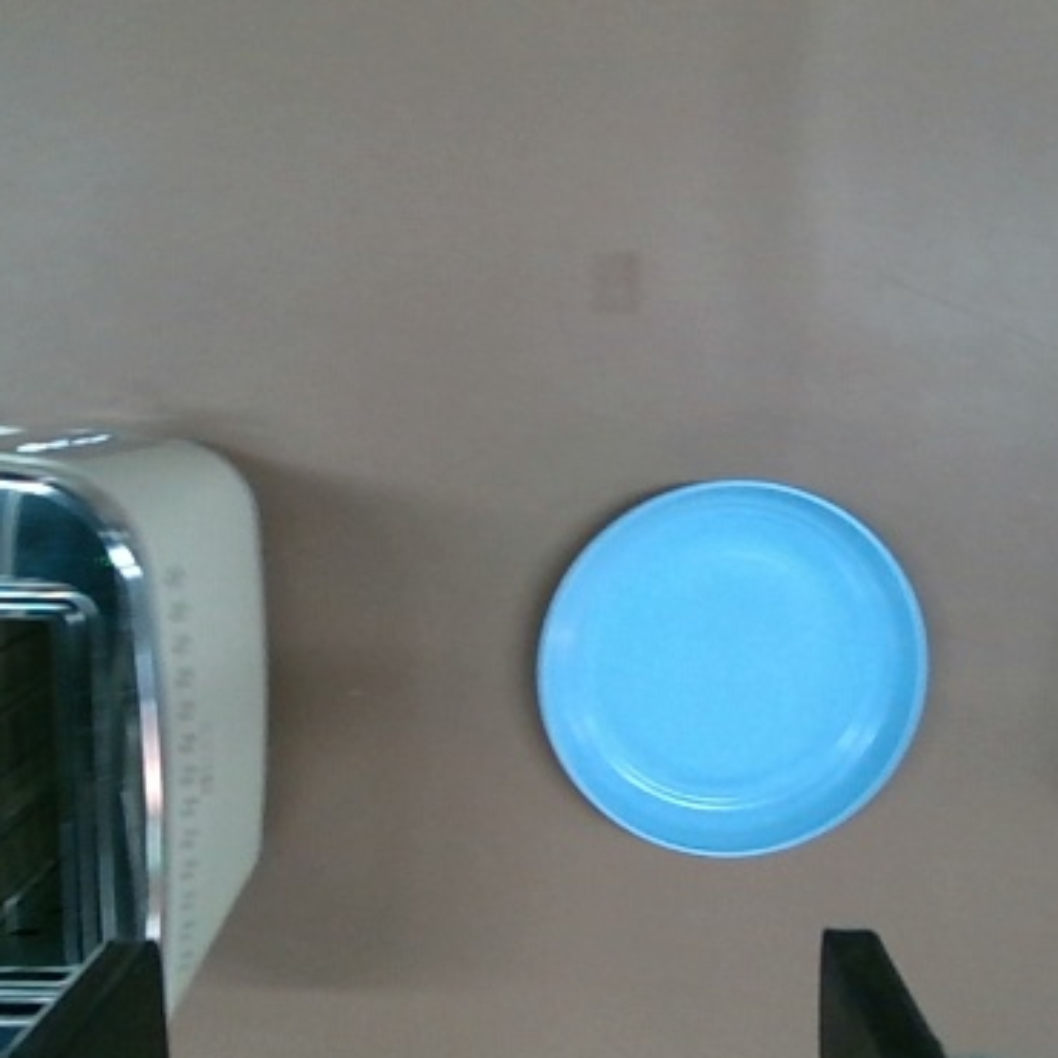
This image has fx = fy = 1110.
> how wide would u say the blue plate @ (736, 650) is
Roughly 7.9 in.
> Let me know the depth of the toaster @ (61, 584).
15.1 in or so.
> distance from the toaster @ (61, 584) to the blue plate @ (736, 650)?
Straight line: 13.0 in.
> What's the z-distance of the blue plate @ (736, 650) from the camera?
Around 22.8 in.
